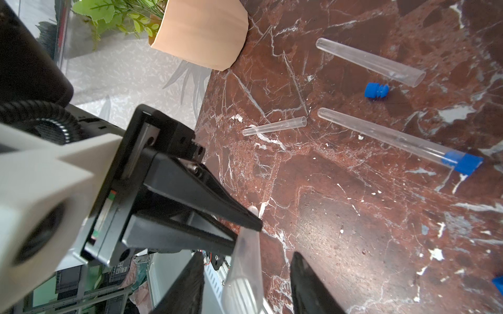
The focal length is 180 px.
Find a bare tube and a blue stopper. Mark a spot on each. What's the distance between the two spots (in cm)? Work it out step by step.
Bare tube: pixel (397, 71), depth ≈ 19.3 cm
Blue stopper: pixel (376, 90), depth ≈ 20.6 cm
Gap across the image ≈ 2.1 cm
Depth gap = 20.6 - 19.3 = 1.3 cm
Straight-line distance = sqrt(gap across the image^2 + depth gap^2) = sqrt(2.1^2 + 1.3^2) = 2.5 cm
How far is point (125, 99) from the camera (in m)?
0.526
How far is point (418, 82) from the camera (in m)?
0.183
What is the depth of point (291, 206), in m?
0.288
